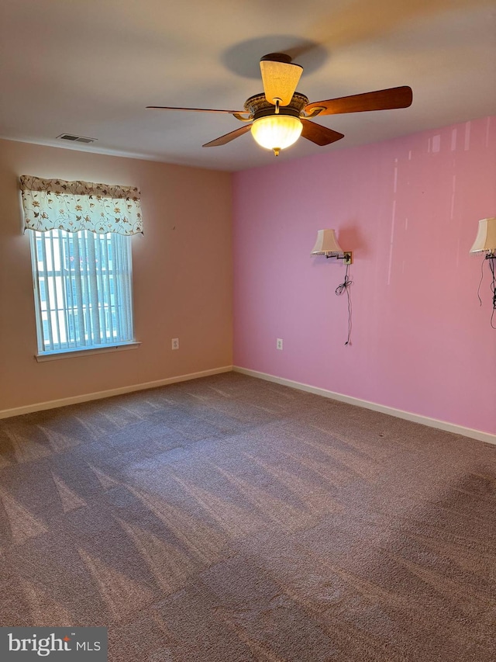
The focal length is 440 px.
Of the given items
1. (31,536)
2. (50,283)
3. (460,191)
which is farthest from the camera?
(50,283)

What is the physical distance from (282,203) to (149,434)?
2.65 m

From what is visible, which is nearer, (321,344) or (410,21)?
(410,21)

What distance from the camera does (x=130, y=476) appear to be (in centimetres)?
278

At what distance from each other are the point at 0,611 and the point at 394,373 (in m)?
3.13

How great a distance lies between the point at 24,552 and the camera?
2070 mm

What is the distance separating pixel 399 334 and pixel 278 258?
157 cm

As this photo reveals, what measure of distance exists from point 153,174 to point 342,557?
12.5ft

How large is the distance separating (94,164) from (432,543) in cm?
393

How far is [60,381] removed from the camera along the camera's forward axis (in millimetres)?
4035

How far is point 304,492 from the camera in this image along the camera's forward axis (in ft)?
8.50

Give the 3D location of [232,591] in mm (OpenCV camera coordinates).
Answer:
(-66, 1088, 1823)

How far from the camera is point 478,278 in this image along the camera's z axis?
3.19 meters

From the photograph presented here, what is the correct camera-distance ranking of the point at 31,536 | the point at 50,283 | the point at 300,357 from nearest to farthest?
1. the point at 31,536
2. the point at 50,283
3. the point at 300,357

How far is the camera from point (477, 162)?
10.2 ft

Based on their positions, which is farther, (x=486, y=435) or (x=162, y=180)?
(x=162, y=180)

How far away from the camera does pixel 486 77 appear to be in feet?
7.66

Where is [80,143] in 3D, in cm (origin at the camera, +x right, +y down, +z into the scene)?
(-142, -159, 370)

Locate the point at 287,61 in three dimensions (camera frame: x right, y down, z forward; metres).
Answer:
(0.19, -1.30, 2.10)

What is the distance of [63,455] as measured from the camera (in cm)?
308

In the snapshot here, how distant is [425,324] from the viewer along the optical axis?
3518 millimetres

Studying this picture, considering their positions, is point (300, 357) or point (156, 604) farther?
point (300, 357)

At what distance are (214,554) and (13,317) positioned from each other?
8.95 ft
